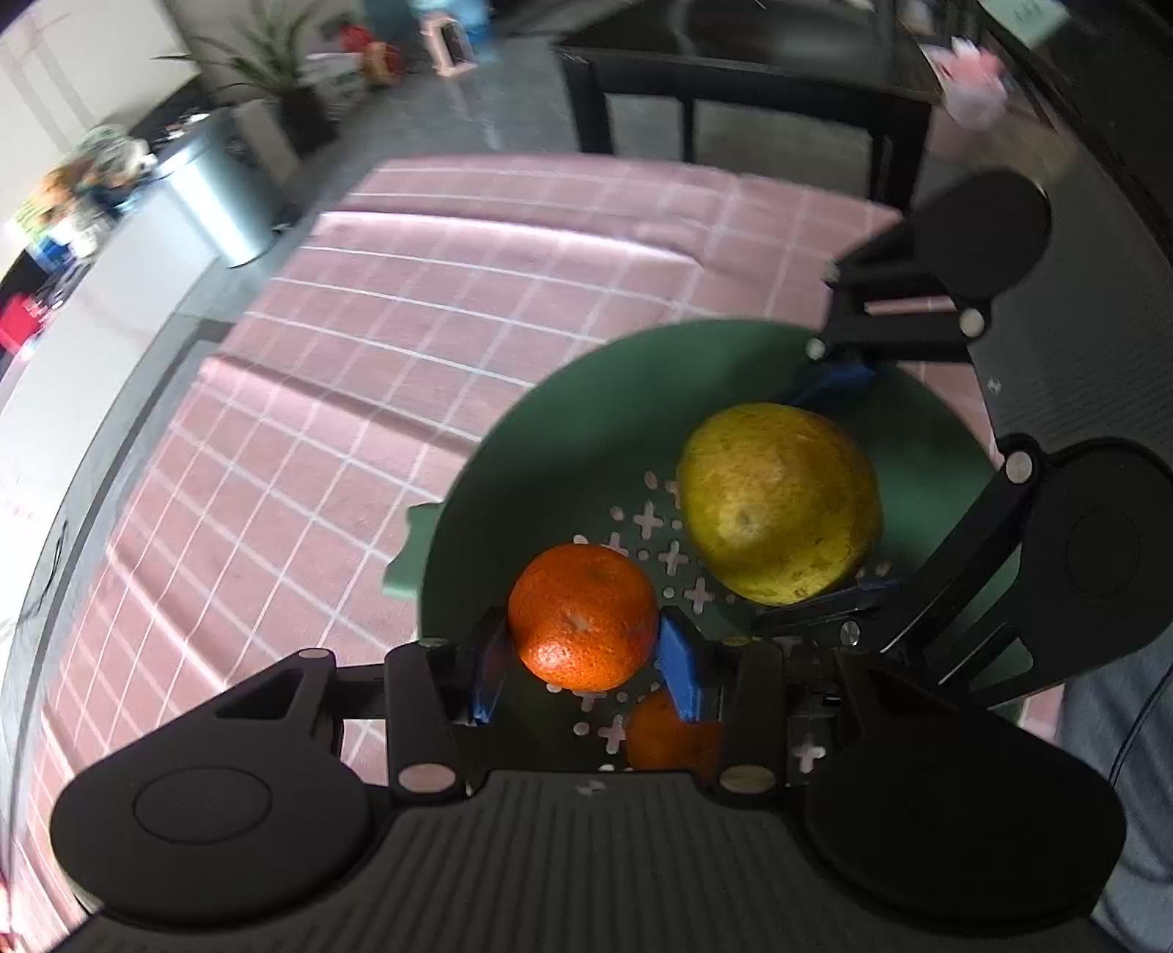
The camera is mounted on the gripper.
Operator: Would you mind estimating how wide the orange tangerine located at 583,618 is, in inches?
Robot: 1.4 in
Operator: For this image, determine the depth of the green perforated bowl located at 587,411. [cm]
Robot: 19.8 cm
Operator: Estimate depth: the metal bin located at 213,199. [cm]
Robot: 95.9 cm
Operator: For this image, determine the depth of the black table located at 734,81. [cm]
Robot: 41.0 cm
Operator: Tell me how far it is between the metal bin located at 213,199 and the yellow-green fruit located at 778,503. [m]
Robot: 1.455 m
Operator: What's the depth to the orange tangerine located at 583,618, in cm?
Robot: 12.2 cm
